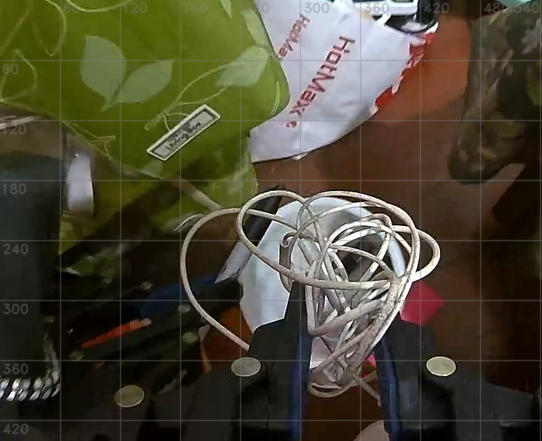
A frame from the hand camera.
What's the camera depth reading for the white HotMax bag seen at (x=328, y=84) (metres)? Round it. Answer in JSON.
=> {"estimate_m": 0.50}
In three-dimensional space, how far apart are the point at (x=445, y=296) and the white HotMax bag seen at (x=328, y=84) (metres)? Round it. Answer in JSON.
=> {"estimate_m": 0.35}
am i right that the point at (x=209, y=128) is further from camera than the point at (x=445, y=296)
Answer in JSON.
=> {"estimate": false}
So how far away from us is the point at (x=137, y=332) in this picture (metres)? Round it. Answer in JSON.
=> {"estimate_m": 0.15}
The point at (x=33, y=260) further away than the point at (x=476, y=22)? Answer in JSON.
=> {"estimate": false}
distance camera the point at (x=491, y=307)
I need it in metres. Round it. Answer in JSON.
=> {"estimate_m": 0.48}
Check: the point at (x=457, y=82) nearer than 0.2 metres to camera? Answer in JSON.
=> {"estimate": false}
